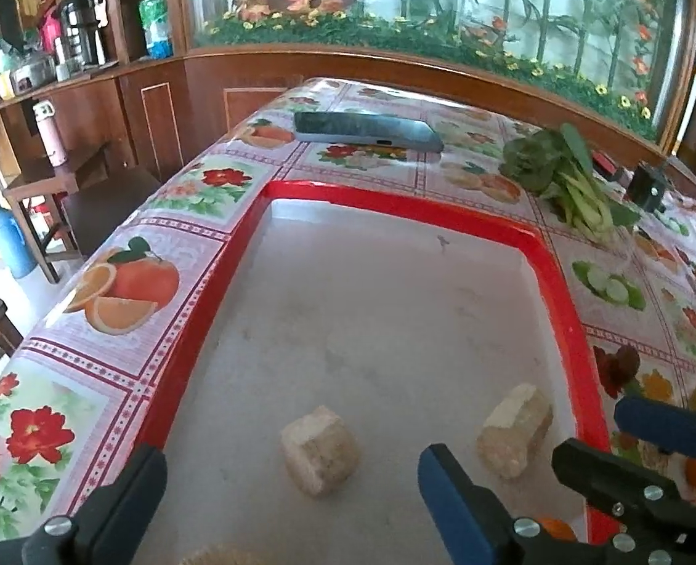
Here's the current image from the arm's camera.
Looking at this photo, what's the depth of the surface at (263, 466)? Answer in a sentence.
The surface at (263, 466) lies at roughly 14.2 cm from the camera.
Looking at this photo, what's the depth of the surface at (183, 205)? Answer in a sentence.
The surface at (183, 205) lies at roughly 26.8 cm from the camera.
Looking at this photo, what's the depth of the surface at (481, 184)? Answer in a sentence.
The surface at (481, 184) lies at roughly 36.3 cm from the camera.
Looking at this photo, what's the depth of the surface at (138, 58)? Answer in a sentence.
The surface at (138, 58) lies at roughly 107.5 cm from the camera.
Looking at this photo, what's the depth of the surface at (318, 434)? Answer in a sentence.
The surface at (318, 434) lies at roughly 12.9 cm from the camera.
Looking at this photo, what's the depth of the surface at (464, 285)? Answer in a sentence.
The surface at (464, 285) lies at roughly 24.1 cm from the camera.
